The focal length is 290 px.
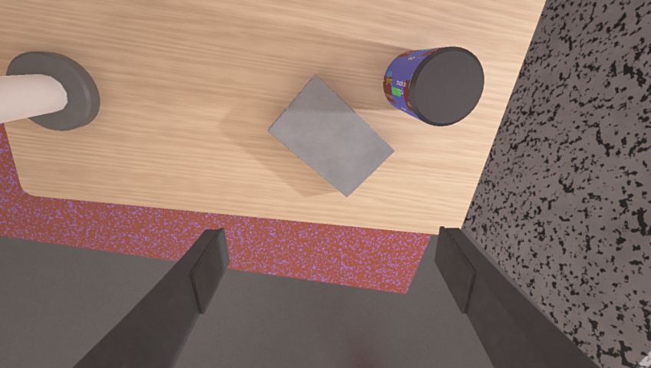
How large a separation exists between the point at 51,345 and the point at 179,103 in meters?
1.919

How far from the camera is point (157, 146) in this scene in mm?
391

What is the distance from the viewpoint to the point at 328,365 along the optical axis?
5.571 feet

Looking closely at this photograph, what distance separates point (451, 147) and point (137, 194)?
455mm

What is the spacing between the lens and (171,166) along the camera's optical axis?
0.403 meters

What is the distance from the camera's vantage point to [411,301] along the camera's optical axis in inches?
60.89

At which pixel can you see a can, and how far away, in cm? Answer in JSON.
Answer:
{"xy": [435, 84], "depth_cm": 27.6}

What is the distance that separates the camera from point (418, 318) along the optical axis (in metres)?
1.598

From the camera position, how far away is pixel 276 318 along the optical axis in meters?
1.534

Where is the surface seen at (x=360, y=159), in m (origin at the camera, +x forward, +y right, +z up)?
(0.388, 0.046, 0.033)

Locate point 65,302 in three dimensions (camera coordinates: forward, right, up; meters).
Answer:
(1.408, -1.258, -0.578)

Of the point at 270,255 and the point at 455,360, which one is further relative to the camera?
the point at 455,360

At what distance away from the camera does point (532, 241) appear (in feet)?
2.117

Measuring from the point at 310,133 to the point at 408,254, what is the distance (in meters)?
0.268

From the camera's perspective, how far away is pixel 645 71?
1.622 ft

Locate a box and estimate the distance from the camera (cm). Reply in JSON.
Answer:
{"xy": [330, 136], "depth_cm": 37.4}

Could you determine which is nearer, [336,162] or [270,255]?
[336,162]

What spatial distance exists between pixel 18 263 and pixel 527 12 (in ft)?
6.454

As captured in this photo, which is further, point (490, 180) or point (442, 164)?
point (490, 180)
